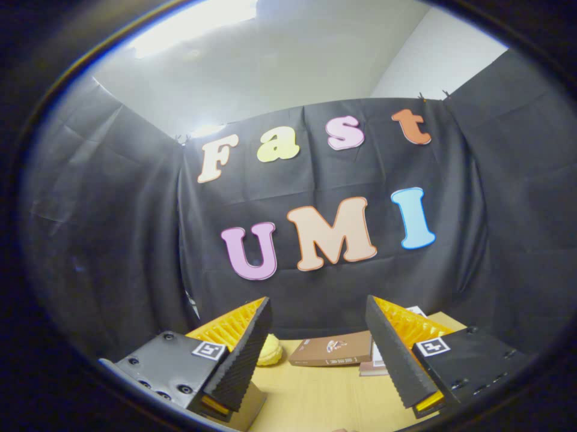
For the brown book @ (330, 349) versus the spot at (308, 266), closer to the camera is the brown book @ (330, 349).
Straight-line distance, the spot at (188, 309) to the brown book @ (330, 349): 84.0 cm.
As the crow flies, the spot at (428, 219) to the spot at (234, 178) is 102.7 cm.
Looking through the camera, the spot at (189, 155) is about 121.1 cm away.
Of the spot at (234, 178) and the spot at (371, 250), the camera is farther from the spot at (234, 178).
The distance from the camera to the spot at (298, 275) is 86.7 cm.
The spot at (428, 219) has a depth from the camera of 74.1 cm.
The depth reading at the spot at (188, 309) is 90.7 cm.
